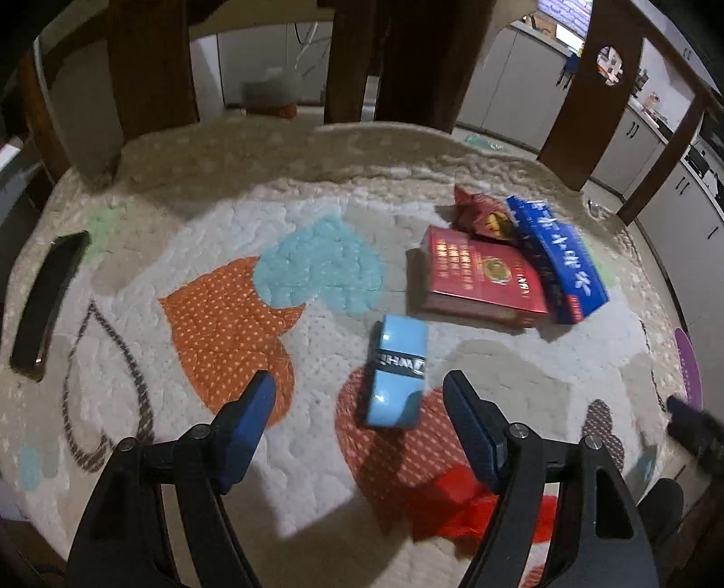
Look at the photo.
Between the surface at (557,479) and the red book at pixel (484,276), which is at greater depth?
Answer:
the red book at pixel (484,276)
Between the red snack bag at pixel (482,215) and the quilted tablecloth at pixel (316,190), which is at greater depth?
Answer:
the quilted tablecloth
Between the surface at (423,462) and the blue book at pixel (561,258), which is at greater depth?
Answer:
the blue book at pixel (561,258)
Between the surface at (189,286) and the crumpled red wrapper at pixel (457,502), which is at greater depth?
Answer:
the surface at (189,286)
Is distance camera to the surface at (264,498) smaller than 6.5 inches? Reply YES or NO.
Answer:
YES
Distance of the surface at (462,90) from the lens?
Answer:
Somewhere near 18 centimeters.
